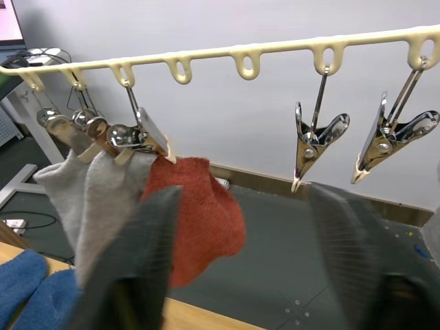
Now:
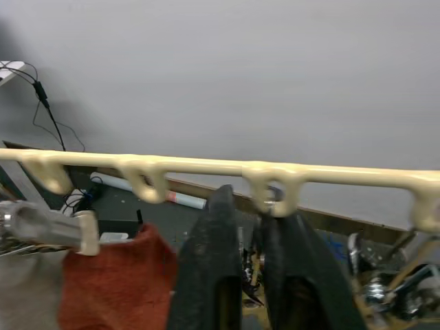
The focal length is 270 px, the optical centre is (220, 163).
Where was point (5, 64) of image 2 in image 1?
[44, 51]
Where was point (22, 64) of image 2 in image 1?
[58, 50]
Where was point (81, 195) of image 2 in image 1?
hidden
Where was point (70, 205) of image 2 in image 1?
hidden
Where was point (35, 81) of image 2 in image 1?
hidden
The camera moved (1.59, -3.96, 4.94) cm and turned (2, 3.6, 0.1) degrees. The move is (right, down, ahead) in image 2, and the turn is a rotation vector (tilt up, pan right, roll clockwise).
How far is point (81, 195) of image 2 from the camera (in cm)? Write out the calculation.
Same point in image 1: hidden, so can't triangulate
Estimated depth ≈ 109.8 cm
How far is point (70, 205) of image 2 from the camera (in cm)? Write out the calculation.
Same point in image 1: hidden, so can't triangulate
Estimated depth ≈ 105.9 cm
